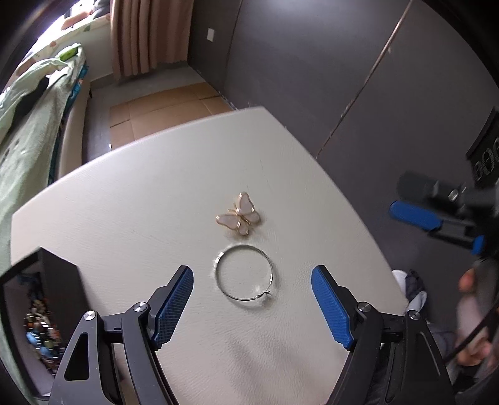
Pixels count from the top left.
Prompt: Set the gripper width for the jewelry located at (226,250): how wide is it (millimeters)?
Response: It measures about 51 mm.

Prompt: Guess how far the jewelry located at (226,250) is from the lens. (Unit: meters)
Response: Depth: 0.163 m.

